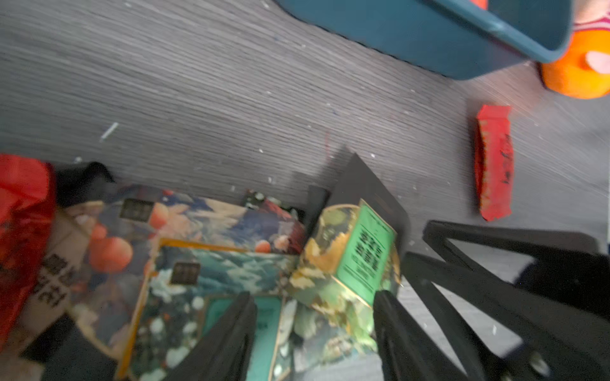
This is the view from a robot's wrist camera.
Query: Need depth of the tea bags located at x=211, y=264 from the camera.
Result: Around 9.1 centimetres.
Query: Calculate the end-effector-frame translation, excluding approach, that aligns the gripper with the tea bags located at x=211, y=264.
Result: Left by 4.2 centimetres; up by 1.9 centimetres.
